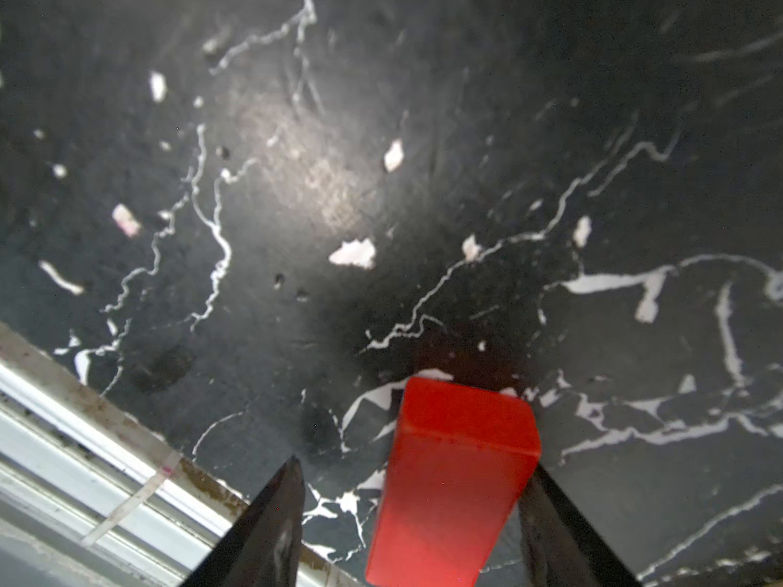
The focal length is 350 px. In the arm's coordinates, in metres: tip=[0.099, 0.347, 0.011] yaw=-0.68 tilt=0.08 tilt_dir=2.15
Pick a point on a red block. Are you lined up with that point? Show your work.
Red block: pixel (454, 475)
Going straight down, the gripper lands at: (414, 478)
Error right in the picture ≈ 0.010 m
Error up in the picture ≈ 0.018 m
Picture right, in the arm's axes = (cos(yaw), sin(yaw)) = (cos(-0.68), sin(-0.68)) = (0.778, -0.629)
Picture up, in the arm's axes = (-sin(yaw), cos(yaw)) = (0.629, 0.778)
Move = error right × picture right + error up × picture up = 0.010 × (0.778, -0.629) + 0.018 × (0.629, 0.778) = (0.019, 0.008) m
Goal = tip + move = (0.099, 0.347) + (0.019, 0.008) = (0.118, 0.355) m
Distance to move = √(0.019² + 0.008²) = 0.021 m
Lined up (within 0.02 m)? 0.021 ≥ 0.02, so no
